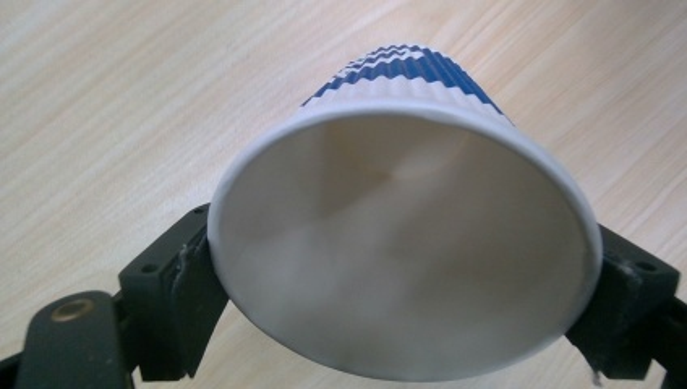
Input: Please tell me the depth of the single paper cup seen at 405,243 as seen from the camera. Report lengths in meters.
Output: 0.102 m
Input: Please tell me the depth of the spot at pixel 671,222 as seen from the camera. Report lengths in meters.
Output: 0.198 m
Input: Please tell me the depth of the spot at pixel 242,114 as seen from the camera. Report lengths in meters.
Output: 0.183 m
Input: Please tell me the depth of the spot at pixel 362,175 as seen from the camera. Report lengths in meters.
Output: 0.127 m
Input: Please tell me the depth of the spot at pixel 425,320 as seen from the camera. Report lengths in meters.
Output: 0.090 m
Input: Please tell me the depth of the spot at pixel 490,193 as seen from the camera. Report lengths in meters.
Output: 0.094 m
